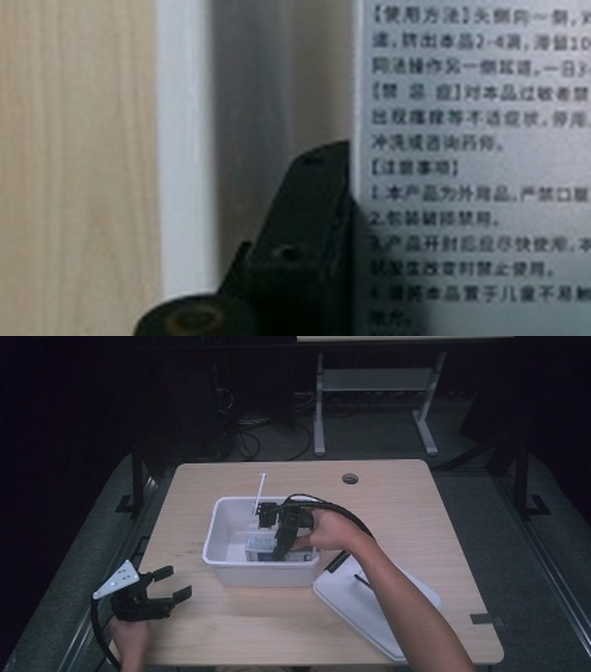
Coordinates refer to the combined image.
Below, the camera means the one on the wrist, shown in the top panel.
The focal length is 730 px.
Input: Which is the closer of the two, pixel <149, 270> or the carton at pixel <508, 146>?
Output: carton at pixel <508, 146>
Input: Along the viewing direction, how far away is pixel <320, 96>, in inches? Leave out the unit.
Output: 8.9
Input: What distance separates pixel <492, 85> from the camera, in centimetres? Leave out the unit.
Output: 8.0
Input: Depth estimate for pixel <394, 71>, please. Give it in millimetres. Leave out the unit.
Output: 82
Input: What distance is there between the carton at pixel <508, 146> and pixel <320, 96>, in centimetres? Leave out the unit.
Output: 14.8
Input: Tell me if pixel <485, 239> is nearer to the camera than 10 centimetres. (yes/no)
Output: yes
